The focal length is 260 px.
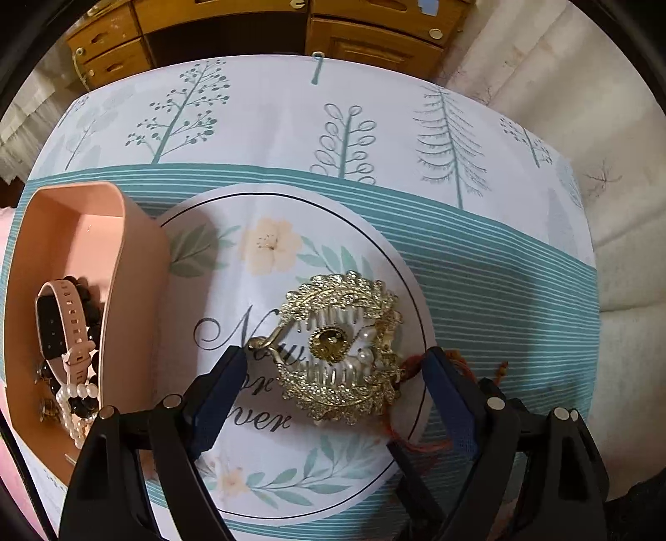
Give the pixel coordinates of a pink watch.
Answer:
(55, 329)

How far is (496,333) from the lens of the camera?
0.139 m

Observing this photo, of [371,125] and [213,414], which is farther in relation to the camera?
[371,125]

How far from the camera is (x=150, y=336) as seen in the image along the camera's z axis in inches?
4.19

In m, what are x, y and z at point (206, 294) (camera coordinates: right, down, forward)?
(-0.065, 0.006, 0.122)

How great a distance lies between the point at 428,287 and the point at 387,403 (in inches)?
2.66

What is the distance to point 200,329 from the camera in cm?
11.9

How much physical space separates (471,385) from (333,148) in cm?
14.8

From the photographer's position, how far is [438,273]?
14.0 centimetres

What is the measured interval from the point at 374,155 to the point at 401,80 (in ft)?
0.351

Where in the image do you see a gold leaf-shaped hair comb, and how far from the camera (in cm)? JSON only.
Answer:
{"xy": [340, 398], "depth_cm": 11.2}

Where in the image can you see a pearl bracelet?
[77, 399]

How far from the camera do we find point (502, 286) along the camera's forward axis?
0.474ft

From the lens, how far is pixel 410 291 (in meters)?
0.136

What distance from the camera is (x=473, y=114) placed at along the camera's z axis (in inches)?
6.85

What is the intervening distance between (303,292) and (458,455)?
5.66 inches

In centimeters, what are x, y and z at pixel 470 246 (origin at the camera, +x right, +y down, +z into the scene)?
(8.9, -2.3, 14.6)

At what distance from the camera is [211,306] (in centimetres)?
12.2

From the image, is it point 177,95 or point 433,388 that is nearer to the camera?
point 433,388

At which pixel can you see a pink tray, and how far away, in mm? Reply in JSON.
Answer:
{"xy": [138, 249], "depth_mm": 89}

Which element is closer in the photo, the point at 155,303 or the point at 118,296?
the point at 118,296
